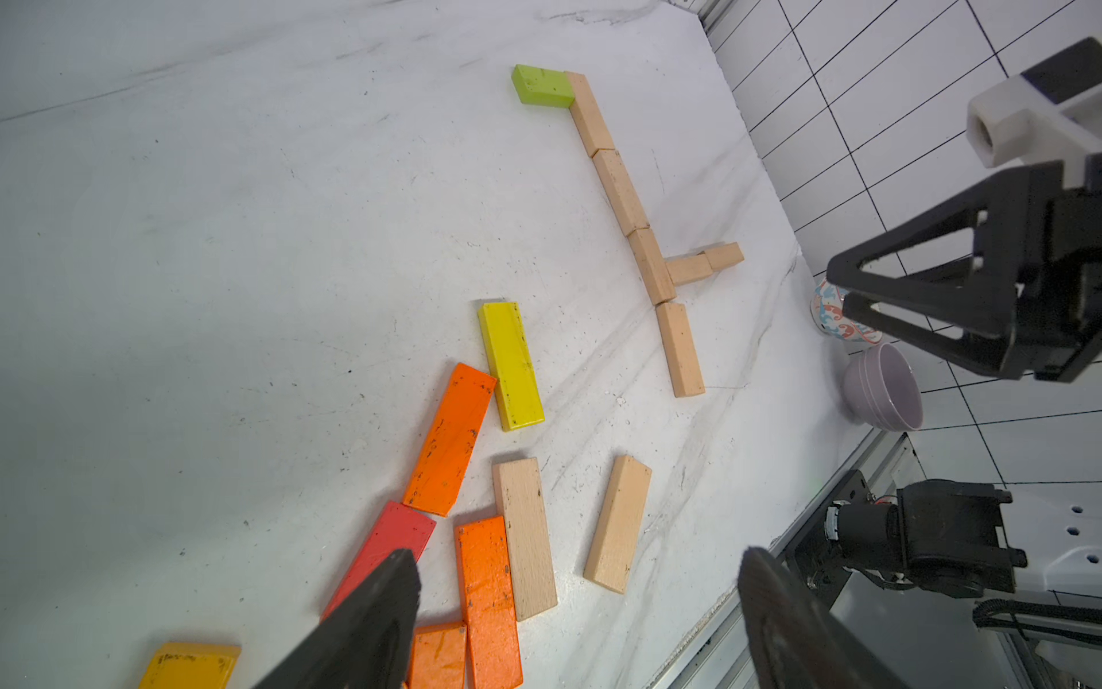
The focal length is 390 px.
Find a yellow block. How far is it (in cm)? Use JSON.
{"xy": [499, 317], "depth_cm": 28.8}
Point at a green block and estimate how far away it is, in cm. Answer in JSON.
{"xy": [545, 87], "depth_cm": 38.6}
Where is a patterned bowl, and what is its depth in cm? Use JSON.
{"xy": [821, 309], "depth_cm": 55.4}
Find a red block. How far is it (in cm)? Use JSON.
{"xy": [403, 527], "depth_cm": 21.8}
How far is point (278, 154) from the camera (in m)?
0.252
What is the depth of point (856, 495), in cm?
48.5
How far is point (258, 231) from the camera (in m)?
0.234
